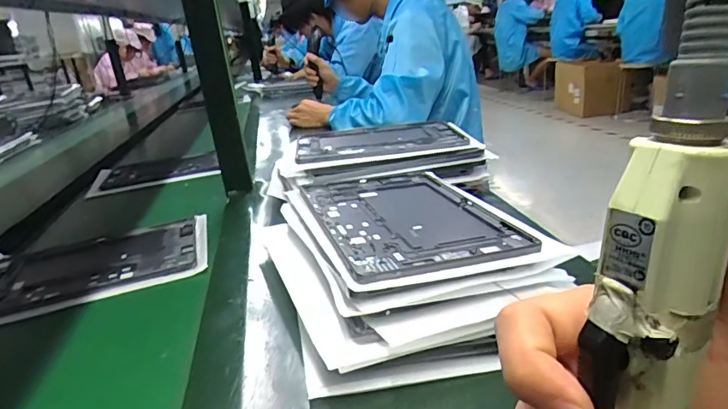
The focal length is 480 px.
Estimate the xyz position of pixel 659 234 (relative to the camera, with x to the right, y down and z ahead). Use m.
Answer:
(0.083, 0.008, 0.135)

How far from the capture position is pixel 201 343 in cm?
41.1

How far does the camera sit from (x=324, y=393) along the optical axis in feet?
1.115

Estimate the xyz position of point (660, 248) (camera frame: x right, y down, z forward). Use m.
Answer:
(0.084, 0.013, 0.137)

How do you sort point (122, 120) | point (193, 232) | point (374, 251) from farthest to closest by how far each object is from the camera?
point (122, 120)
point (193, 232)
point (374, 251)

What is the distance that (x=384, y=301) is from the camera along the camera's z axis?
0.362m

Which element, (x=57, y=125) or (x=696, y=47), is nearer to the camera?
(x=696, y=47)

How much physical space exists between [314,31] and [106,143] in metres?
1.053

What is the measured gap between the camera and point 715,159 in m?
0.129

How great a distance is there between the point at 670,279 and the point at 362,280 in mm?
249

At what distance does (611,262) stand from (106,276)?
0.554 metres

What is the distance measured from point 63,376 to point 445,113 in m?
0.982

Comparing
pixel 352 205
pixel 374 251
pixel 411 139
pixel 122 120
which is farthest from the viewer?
pixel 122 120

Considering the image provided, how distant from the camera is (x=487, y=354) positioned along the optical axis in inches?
14.25

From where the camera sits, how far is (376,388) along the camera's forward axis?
343 mm

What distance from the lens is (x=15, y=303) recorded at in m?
0.518

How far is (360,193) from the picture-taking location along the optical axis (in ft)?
1.858

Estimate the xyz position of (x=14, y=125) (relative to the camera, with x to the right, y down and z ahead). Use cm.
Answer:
(-110.7, -25.1, 152.3)

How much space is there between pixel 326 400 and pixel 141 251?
375mm

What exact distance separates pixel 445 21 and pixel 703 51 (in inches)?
39.29

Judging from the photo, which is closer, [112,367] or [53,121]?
[112,367]

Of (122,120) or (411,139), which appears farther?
(122,120)

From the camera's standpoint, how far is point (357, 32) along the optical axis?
65.88 inches
